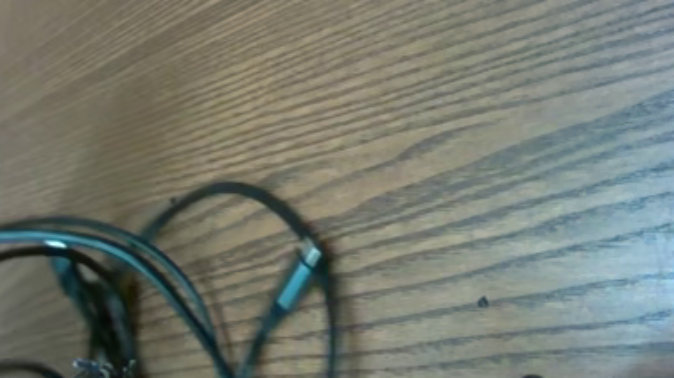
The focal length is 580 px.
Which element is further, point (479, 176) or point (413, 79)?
point (413, 79)

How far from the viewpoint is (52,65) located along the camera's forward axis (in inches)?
15.28

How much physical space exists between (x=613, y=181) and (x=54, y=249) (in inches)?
12.00

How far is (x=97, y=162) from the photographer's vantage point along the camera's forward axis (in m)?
0.332

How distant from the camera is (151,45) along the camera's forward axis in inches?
12.46

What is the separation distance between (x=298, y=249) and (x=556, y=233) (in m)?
0.099

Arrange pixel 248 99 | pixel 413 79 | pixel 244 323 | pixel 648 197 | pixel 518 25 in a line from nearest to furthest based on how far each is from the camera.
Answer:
pixel 648 197
pixel 518 25
pixel 413 79
pixel 244 323
pixel 248 99

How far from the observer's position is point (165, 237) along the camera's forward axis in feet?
0.924

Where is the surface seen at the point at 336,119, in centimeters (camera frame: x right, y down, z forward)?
(-0.1, -2.7, 22.8)

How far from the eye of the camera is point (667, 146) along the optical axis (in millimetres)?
157

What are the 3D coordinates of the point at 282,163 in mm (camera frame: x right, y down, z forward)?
(-23, -10, 242)

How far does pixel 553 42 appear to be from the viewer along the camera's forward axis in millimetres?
180

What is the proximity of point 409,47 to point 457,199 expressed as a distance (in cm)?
6.0

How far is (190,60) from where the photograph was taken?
292 millimetres

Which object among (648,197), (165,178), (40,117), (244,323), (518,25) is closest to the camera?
(648,197)

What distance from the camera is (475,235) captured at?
0.609 feet

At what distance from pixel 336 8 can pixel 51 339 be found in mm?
250

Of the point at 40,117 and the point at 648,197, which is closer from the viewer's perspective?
the point at 648,197

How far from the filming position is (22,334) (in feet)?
1.163

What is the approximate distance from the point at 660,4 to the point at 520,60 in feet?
0.133

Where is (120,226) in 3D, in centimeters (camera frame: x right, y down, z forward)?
(-11.5, 2.0, 30.7)

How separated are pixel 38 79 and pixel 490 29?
0.330 meters
